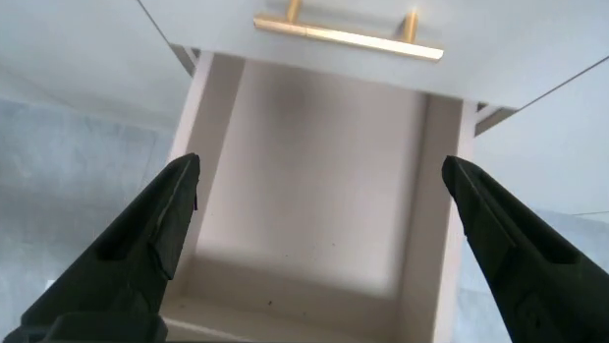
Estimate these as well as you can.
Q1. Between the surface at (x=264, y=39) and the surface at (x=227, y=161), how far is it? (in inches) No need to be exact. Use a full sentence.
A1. The surface at (x=227, y=161) and the surface at (x=264, y=39) are 9 inches apart.

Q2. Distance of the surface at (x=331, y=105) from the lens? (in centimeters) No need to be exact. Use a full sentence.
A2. Looking through the camera, the surface at (x=331, y=105) is about 55 centimeters away.

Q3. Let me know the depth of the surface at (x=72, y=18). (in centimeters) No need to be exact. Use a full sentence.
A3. The camera sees the surface at (x=72, y=18) at a depth of 35 centimeters.

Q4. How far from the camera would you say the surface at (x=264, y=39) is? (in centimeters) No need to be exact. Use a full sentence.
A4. The estimated depth of the surface at (x=264, y=39) from the camera is 33 centimeters.

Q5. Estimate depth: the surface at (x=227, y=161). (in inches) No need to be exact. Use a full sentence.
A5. From the lens, the surface at (x=227, y=161) is about 20 inches away.

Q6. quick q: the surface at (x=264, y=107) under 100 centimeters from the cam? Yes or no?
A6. yes

